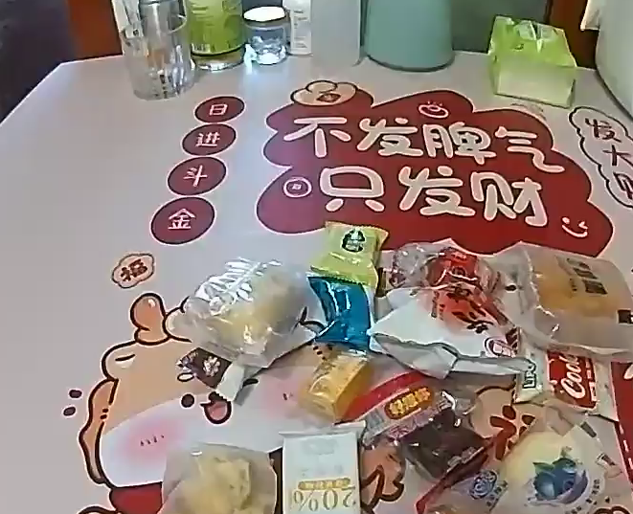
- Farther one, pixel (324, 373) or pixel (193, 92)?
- pixel (193, 92)
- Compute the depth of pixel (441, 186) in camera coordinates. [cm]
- 53.4 centimeters
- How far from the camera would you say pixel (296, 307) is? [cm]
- 38.9 centimeters
